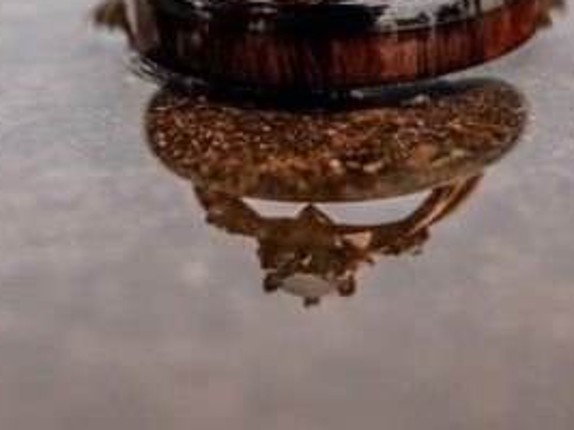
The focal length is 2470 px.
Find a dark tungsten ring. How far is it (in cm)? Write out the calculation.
Location: (338, 16)
Endpoints: (127, 20), (540, 7)
Span in pixels = √((540 − 127)² + (20 − 7)²) = 413 px
Real span ≈ 2.3 cm
Depth = focal length × real span / span in pixels = 2470 × 2.3 / 413 = 13.8 cm
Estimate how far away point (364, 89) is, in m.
0.136
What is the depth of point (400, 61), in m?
0.136
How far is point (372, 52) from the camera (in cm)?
13.5
